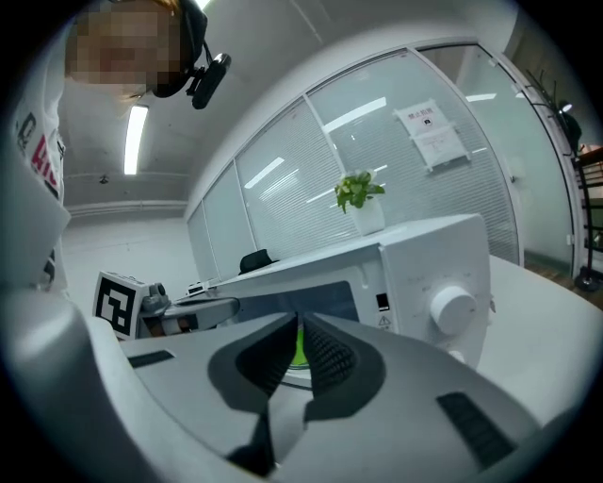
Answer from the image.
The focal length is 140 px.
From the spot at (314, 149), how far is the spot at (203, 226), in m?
Roughly 2.254 m
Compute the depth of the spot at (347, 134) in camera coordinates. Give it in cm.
Roughly 90.2 cm
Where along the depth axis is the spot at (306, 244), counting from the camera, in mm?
Roughly 1182 mm
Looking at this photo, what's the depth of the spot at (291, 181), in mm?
Roughly 1188 mm
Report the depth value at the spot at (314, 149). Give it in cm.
Roughly 104.6 cm
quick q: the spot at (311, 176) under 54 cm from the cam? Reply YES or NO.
NO
